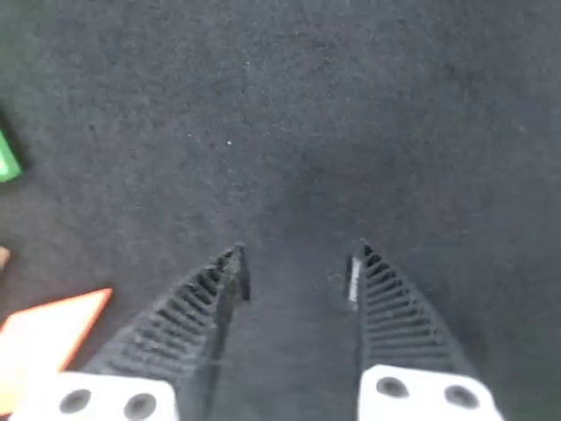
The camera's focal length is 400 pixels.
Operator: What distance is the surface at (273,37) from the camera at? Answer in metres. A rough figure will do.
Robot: 0.16 metres
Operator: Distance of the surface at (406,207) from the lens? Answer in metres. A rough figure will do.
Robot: 0.17 metres
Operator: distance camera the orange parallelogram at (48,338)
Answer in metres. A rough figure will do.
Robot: 0.15 metres
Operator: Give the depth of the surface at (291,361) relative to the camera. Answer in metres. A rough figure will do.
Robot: 0.16 metres
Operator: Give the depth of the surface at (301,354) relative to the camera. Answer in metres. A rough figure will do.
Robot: 0.16 metres
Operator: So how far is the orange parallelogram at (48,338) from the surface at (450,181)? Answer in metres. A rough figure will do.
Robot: 0.17 metres
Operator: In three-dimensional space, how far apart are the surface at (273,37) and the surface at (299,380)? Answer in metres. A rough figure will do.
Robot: 0.14 metres
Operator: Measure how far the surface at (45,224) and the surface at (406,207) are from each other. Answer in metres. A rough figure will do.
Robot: 0.14 metres
